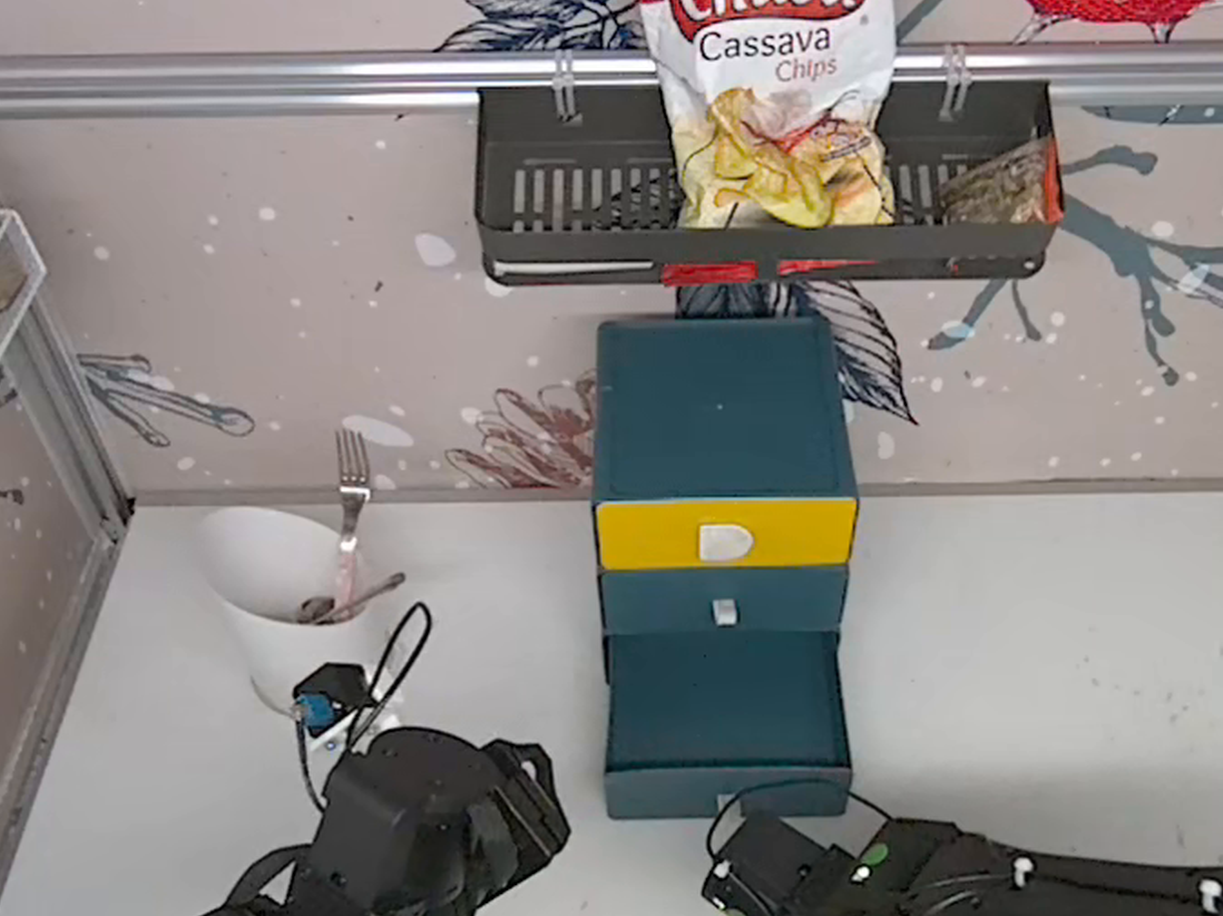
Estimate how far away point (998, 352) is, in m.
1.182
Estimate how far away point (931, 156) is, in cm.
95.6
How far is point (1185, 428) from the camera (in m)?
1.222
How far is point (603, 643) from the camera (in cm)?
104.3
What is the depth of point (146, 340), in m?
1.139
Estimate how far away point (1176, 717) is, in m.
1.071
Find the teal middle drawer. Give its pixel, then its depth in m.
(737, 597), 1.002 m
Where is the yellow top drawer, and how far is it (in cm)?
(733, 532), 94.4 cm
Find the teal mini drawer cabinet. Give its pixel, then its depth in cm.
(724, 501), 92.1 cm
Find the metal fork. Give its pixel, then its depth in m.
(354, 456), 1.043 m
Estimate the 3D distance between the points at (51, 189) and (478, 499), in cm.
43.9
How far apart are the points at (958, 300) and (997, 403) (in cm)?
11.7
